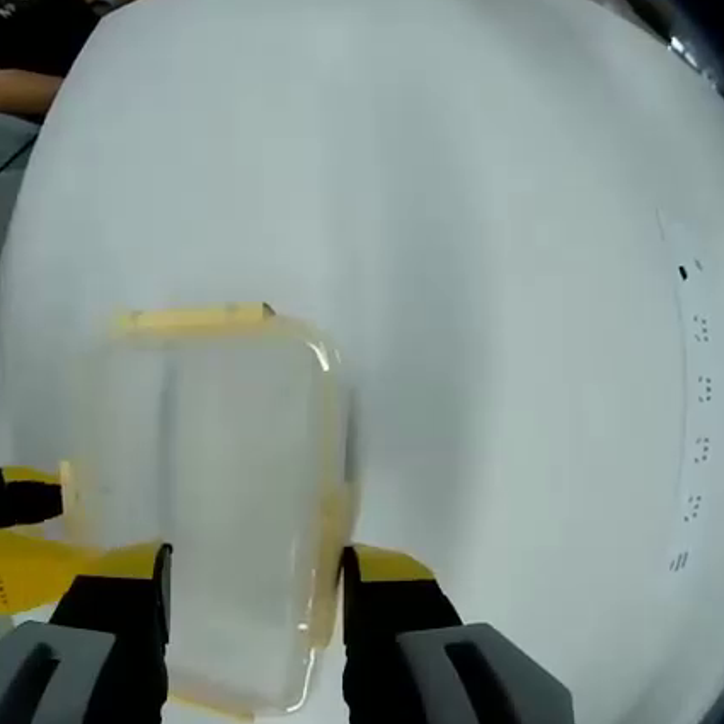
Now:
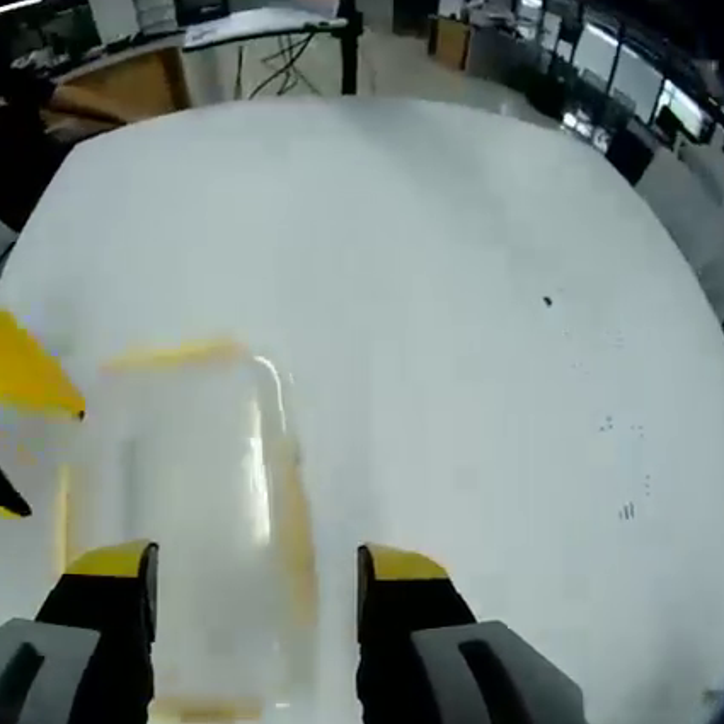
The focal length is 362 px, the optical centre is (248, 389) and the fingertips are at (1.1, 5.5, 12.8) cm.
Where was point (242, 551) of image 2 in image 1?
[270, 547]
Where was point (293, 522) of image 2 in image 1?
[322, 519]
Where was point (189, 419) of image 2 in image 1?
[223, 392]
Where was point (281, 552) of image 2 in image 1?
[308, 548]
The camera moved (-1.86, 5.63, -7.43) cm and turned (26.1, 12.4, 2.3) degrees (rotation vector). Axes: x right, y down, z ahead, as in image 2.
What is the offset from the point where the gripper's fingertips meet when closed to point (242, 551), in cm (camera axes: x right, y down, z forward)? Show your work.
Same point in image 1: (270, 547)
Lens distortion: small
Without the rotation = (270, 547) rotated by (-26.1, -12.4, -2.3) degrees = (196, 820)
Shift in y = 820 − 551 = 269 px
Pixels from centre = 820 − 389 = 431 px
Depth = (focal length × move down − pixels from centre × move ahead) / shift = (362 × 5.63 − 431 × (-7.43)) / 269 = (2038.06 − (-3202.33)) / 269 = 5240.39 / 269 = 19.5 cm
Right of the camera ≈ -0.3 cm
Down from the camera ≈ 9.4 cm
From the fingertips = (right, down, depth) − fingertips = (-0.3, 9.4, 19.5) − (1.1, 5.5, 12.8) = (-1.4, 3.9, 6.7) cm
Is that point where the fingertips would close? no
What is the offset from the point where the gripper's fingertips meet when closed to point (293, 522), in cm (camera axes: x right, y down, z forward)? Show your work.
Same point in image 1: (322, 519)
Lens distortion: small
Without the rotation = (322, 519) rotated by (-26.1, -12.4, -2.3) degrees = (263, 751)
Shift in y = 751 − 522 = 229 px
Pixels from centre = 751 − 389 = 362 px
Depth = (focal length × move down − pixels from centre × move ahead) / shift = (362 × 5.63 − 362 × (-7.43)) / 229 = (2038.06 − (-2689.66)) / 229 = 4727.72 / 229 = 20.6 cm
Right of the camera ≈ 2.8 cm
Down from the camera ≈ 8.0 cm
From the fingertips = (right, down, depth) − fingertips = (2.8, 8.0, 20.6) − (1.1, 5.5, 12.8) = (1.7, 2.5, 7.8) cm
Is that point where the fingertips would close? no
